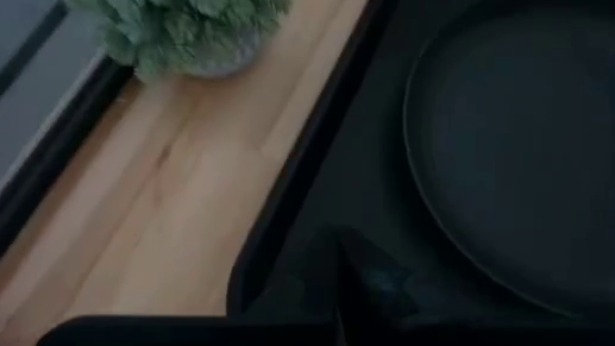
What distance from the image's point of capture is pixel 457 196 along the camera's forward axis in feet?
0.894

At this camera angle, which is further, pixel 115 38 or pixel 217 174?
pixel 217 174

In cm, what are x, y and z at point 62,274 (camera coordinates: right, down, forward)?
(-17.9, 7.4, 27.8)

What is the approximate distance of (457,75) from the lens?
12.01 inches

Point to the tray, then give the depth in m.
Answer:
(282, 216), 0.274 m

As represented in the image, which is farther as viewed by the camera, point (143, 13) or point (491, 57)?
point (491, 57)

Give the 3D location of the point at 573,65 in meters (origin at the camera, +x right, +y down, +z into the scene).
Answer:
(0.213, -0.086, 0.307)

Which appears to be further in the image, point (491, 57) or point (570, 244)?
point (491, 57)

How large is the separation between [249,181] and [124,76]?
142mm

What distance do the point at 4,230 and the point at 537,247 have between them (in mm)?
380

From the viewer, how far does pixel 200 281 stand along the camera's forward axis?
0.898 feet

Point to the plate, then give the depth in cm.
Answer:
[543,140], 28.7 cm

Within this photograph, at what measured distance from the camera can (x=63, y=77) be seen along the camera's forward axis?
0.321 metres

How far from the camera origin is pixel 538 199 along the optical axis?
272 mm

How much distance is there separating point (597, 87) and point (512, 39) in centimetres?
7.5

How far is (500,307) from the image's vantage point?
0.258 metres

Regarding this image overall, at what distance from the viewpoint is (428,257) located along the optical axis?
271mm

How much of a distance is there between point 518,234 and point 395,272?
229mm

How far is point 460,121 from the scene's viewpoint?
11.53 inches
